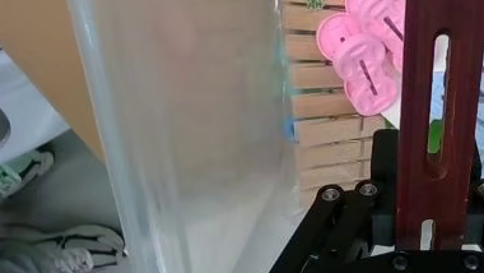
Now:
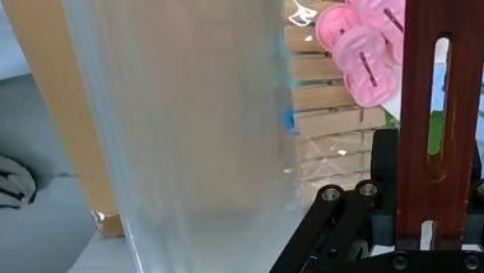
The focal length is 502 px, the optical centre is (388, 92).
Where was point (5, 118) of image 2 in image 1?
[78, 189]
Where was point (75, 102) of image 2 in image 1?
[77, 97]
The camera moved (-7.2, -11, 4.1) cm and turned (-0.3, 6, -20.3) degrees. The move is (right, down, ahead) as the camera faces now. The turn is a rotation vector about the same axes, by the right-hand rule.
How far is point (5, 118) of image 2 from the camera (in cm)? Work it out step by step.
In image 1: (78, 189)
Lens distortion: too large to triangulate
Depth by eye ≈ 96.9 cm
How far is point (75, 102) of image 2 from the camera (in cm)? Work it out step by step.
In image 1: (77, 97)
Lens distortion: small
Without the rotation = (77, 97) rotated by (0.3, -6, 20.3) degrees = (20, -31)
Shift in y = -31 - 102 = -133 px
Pixels from centre = -31 - 92 = -123 px
Depth = (focal length × move down - pixels from centre × move ahead) / shift = (502 × (-11) - (-123) × 4.1) / (-133) = (-5522 - (-504.3)) / (-133) = -5017.7 / (-133) = 37.7 cm
